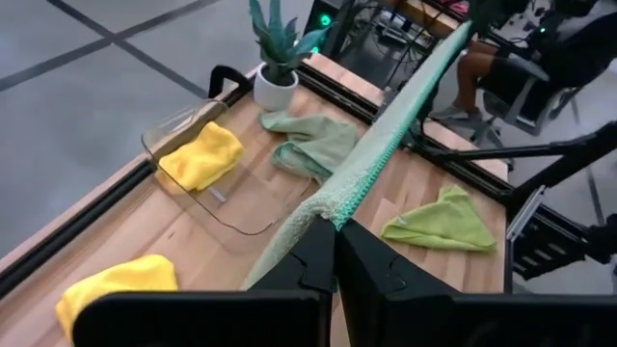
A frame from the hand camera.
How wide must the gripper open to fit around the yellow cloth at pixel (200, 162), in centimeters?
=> Approximately 9.0 centimetres.
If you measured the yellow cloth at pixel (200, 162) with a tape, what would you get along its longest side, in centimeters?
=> Approximately 15.3 centimetres.
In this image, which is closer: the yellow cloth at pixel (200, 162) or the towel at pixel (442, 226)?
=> The yellow cloth.
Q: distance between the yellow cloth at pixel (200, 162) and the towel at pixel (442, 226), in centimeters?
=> Approximately 53.1 centimetres.
